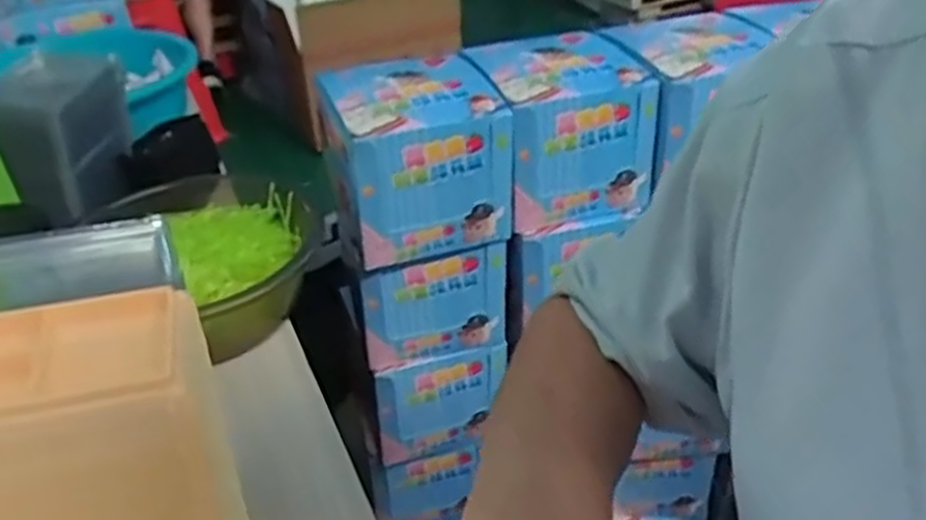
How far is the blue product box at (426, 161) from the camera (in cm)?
77.0
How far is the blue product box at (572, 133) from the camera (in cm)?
81.1
